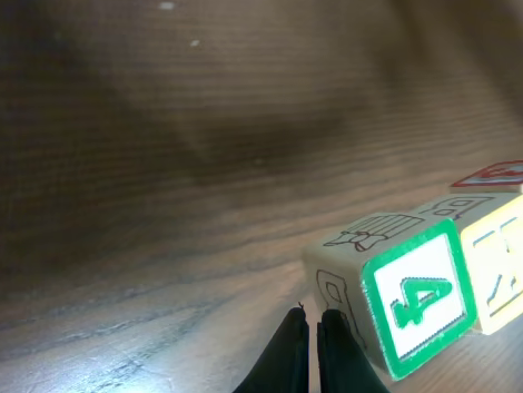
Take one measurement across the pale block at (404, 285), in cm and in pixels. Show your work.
Physical span ~ 3.3 cm
Edge pixels: (346, 316), (462, 256)
Span in the image = sqrt((462 - 346)**2 + (316 - 256)**2) = 131 px
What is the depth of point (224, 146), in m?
0.162
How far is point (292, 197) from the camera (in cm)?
18.0
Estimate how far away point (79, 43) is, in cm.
13.2
